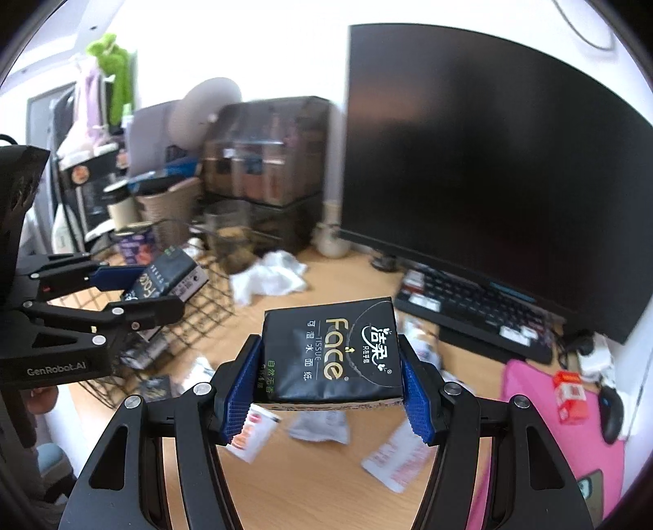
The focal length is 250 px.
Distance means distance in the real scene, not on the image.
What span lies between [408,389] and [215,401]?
0.07 meters

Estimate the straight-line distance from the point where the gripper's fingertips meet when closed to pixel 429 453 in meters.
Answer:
0.19

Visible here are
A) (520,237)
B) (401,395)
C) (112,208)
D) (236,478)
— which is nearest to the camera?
(401,395)

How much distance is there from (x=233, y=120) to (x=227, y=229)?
0.831 feet

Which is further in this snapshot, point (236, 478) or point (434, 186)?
point (434, 186)

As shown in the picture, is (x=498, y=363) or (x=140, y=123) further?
(x=140, y=123)

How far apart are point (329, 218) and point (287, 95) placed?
0.31 metres

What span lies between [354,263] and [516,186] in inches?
13.51

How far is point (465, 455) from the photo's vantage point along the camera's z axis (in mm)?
42

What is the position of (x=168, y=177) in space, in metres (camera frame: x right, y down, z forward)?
(-0.363, -0.226, 0.472)

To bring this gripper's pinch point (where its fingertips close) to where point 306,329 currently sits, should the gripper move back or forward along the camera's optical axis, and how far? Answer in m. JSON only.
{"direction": "back", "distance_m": 0.024}

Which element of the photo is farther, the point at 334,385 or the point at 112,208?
the point at 112,208

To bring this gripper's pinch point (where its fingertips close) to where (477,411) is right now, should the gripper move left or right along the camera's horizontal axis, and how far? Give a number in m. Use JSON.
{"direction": "right", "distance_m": 0.044}

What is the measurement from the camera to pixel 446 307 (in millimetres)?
365

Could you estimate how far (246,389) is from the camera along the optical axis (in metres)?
0.08

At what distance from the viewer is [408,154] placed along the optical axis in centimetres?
26.9

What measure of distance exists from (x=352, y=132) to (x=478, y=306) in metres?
0.33

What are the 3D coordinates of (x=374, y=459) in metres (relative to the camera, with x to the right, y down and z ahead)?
(0.049, 0.180, 0.196)

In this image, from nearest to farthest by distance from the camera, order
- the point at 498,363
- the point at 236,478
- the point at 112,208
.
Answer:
the point at 236,478 < the point at 498,363 < the point at 112,208

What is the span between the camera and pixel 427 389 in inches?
2.82

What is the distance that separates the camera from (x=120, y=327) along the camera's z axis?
9.5 cm

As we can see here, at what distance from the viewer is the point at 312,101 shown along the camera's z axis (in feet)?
1.24

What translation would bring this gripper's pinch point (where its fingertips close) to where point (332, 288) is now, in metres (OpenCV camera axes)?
(0.011, -0.014, 0.306)

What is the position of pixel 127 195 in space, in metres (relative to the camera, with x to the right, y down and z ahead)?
(-0.459, -0.186, 0.431)

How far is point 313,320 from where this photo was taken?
107 mm

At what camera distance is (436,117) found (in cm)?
22.6

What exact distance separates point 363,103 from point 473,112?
136mm
